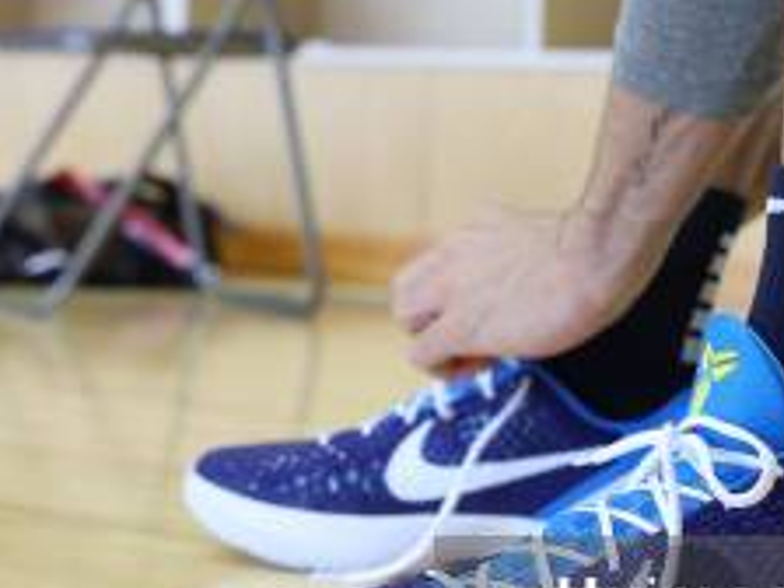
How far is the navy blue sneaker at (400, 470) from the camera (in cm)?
111.1
